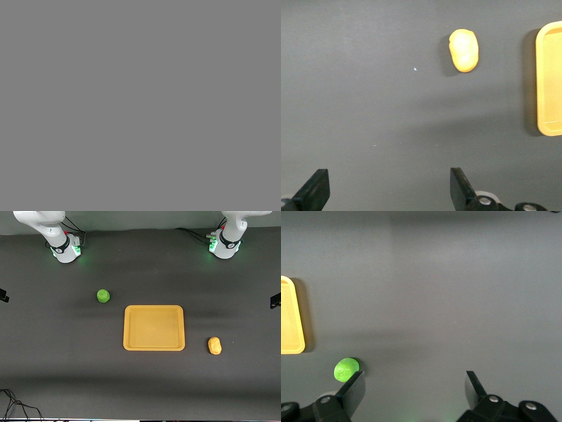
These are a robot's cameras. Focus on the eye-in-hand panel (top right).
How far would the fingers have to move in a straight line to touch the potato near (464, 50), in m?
About 0.353 m
